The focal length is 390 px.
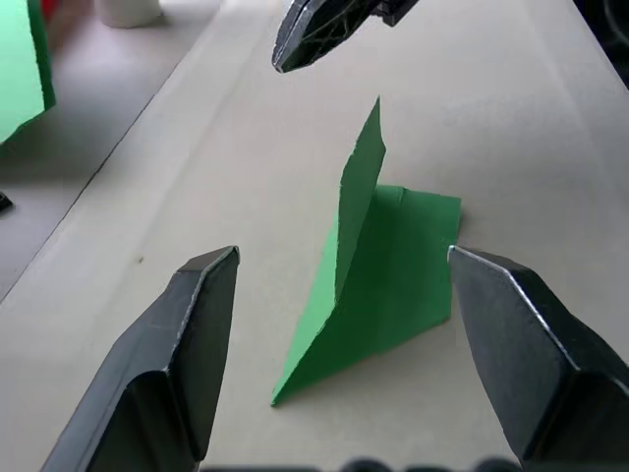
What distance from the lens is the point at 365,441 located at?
162mm

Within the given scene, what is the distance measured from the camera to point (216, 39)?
1.307ft

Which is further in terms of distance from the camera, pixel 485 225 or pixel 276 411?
pixel 485 225

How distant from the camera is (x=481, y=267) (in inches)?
3.40

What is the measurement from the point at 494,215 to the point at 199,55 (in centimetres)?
31.4

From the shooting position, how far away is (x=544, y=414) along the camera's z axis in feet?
0.209

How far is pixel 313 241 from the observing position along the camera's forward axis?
230mm

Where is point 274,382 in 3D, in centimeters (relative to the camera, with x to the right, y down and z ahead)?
(-1.8, 6.8, 17.8)

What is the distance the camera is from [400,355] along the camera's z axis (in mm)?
185

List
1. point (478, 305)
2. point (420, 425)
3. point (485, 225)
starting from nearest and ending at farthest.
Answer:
1. point (478, 305)
2. point (420, 425)
3. point (485, 225)

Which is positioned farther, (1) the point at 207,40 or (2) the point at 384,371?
(1) the point at 207,40

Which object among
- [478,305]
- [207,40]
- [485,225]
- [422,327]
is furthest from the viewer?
[207,40]

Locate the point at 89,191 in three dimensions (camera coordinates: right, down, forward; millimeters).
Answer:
(-156, -31, 266)

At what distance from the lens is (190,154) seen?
0.286 meters

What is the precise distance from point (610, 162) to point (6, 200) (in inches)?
16.24

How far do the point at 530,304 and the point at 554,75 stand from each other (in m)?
0.351

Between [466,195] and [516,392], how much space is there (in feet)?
0.647

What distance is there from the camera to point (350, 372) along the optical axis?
0.593 feet

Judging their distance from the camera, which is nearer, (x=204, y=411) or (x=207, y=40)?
(x=204, y=411)

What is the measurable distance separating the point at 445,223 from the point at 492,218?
0.031 m

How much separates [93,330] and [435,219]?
20.2 centimetres

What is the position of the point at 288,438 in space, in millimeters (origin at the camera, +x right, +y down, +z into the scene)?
(-11, 86, 163)

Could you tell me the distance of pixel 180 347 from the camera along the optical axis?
0.200ft
